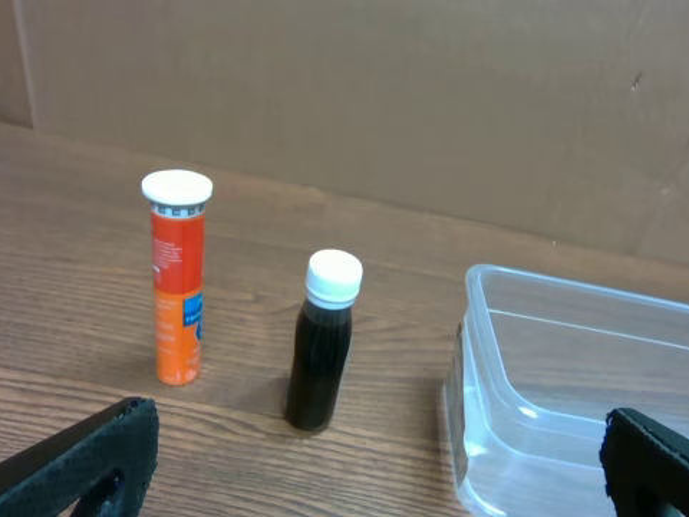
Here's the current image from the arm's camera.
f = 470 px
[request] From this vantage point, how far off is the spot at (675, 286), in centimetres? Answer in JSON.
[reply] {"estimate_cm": 55.3}
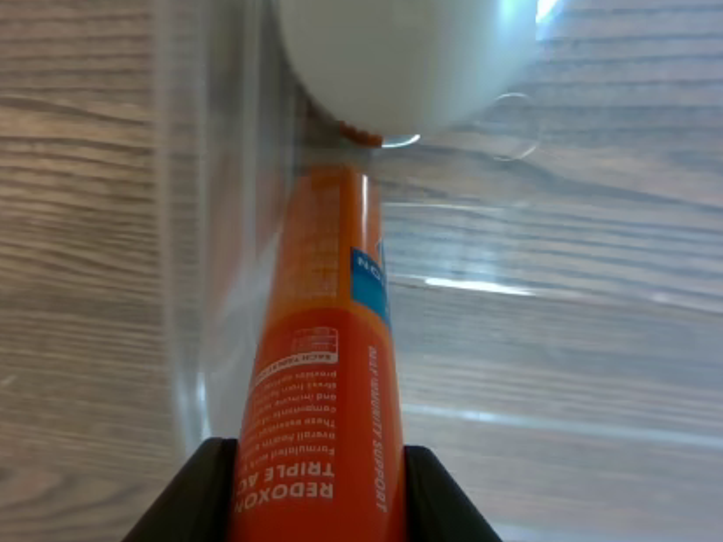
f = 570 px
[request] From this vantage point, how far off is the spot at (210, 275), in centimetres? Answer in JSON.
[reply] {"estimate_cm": 20.2}
